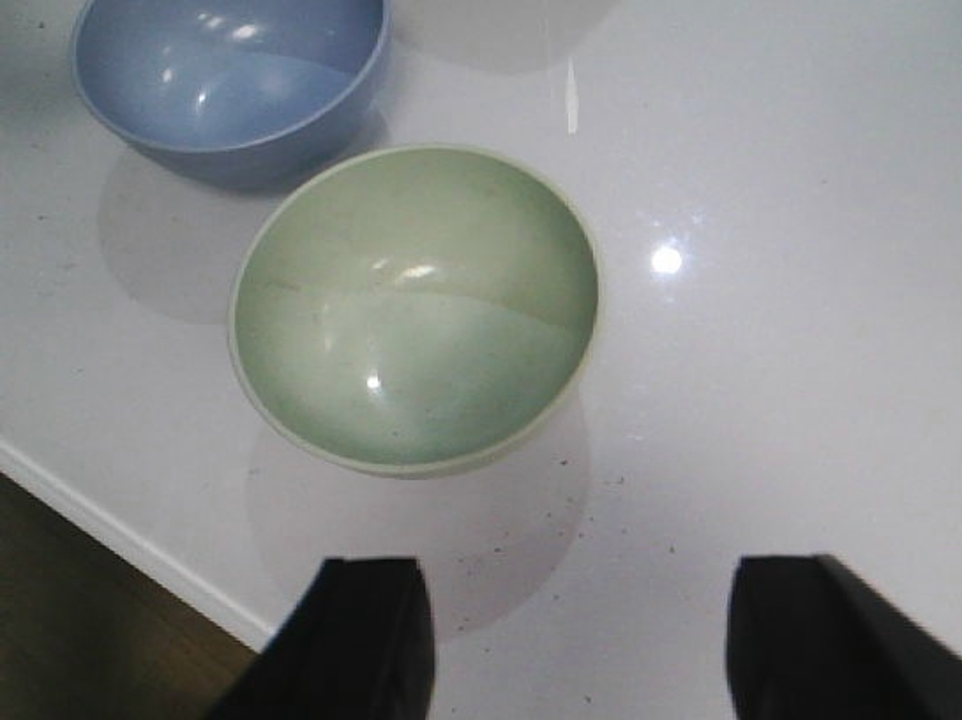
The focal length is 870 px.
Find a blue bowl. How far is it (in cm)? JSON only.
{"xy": [230, 73], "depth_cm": 43.3}
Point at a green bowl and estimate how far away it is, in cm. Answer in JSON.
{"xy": [415, 307], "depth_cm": 35.7}
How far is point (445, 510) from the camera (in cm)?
33.6
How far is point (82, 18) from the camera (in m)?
0.37
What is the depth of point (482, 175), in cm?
32.9
